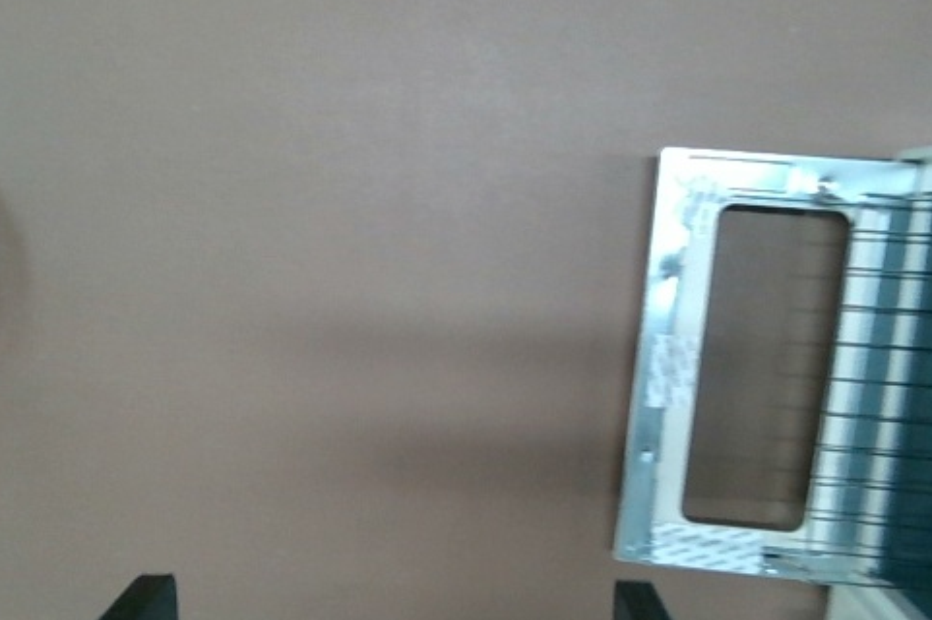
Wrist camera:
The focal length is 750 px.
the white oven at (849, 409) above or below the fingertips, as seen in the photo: above
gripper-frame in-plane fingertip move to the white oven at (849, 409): right by 275 millimeters and down by 49 millimeters
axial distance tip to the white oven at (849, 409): 348 millimeters
